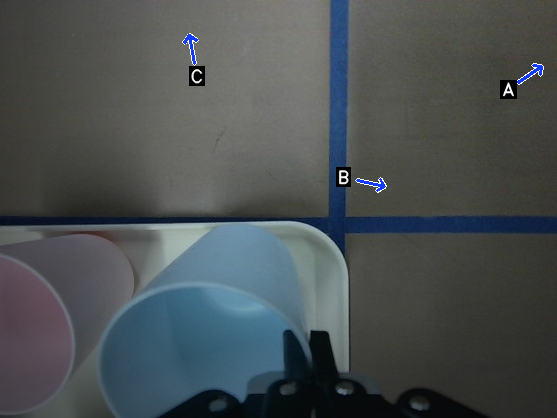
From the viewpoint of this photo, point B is 234 mm away.
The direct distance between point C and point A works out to 194 mm.
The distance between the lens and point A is 216 mm.
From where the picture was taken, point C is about 228 mm away.
